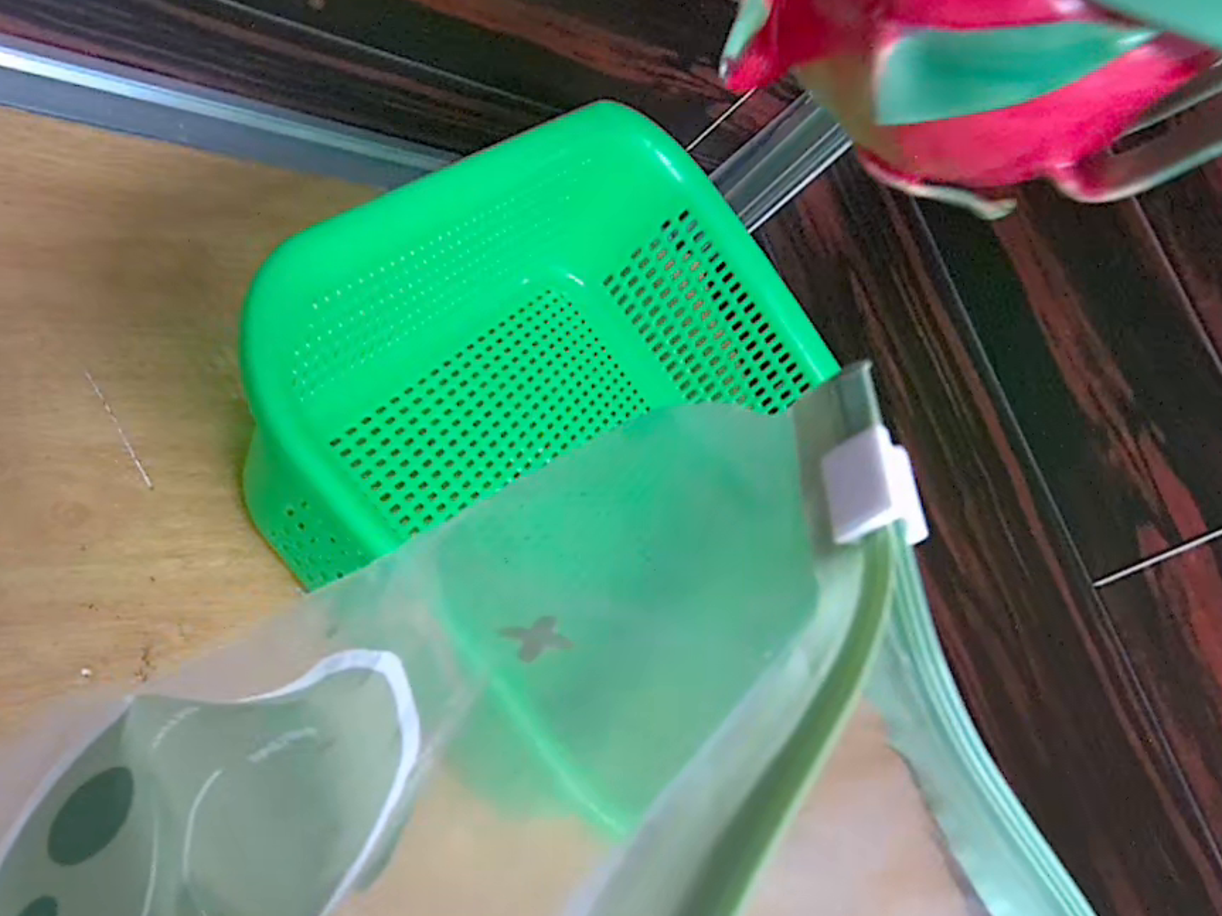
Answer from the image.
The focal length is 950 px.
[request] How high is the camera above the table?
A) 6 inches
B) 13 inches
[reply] B)
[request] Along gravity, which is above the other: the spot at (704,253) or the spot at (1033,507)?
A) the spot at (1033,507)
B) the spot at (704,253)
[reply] A)
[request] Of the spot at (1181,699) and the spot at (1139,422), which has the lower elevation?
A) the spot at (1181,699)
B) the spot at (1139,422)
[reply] A)
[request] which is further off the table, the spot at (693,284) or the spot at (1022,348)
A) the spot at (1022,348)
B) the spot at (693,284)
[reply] A)
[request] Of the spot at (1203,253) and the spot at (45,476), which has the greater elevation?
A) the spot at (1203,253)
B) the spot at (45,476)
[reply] A)
